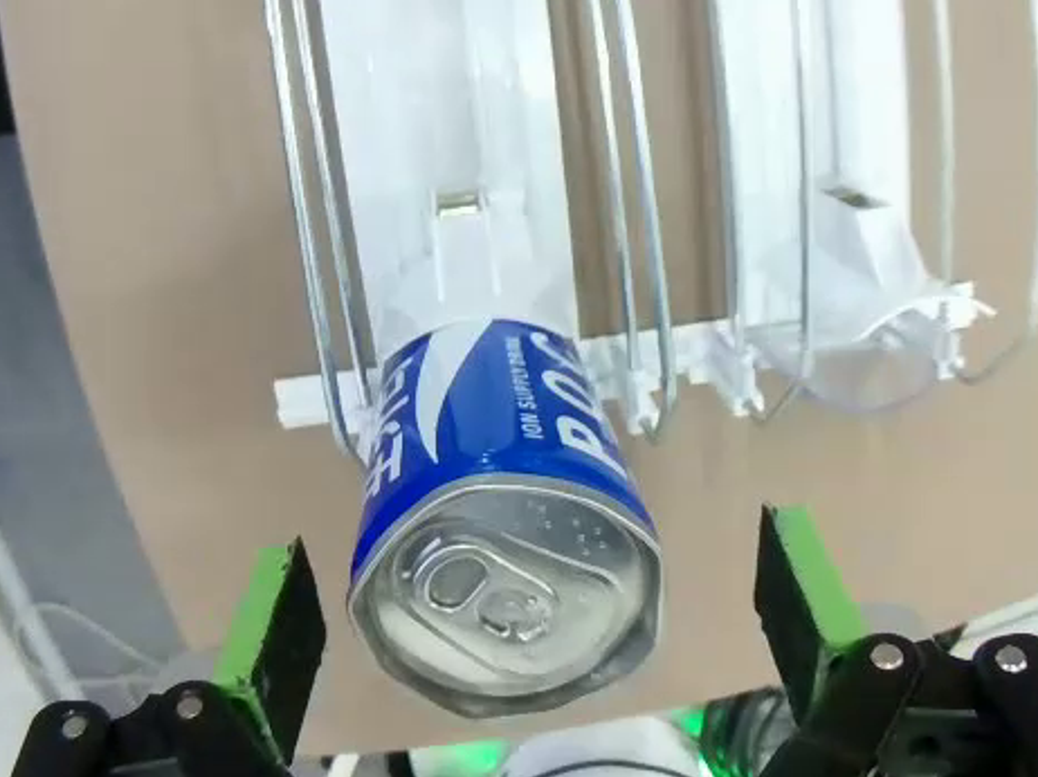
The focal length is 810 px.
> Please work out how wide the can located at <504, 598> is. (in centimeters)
That'd be about 4.6 cm.
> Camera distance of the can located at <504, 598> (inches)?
It's 4.8 in away.
